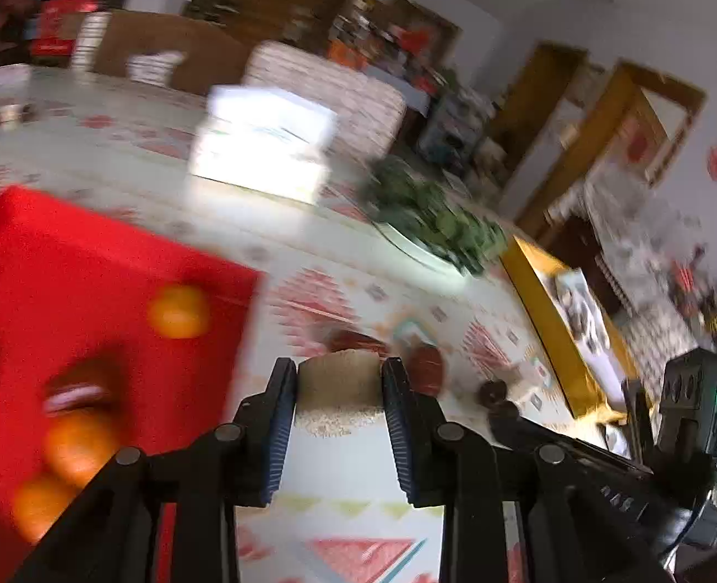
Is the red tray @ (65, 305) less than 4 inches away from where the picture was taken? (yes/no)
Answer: no
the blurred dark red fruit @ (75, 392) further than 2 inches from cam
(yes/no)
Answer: yes
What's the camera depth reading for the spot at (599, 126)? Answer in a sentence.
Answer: I'd say 78.8 inches.
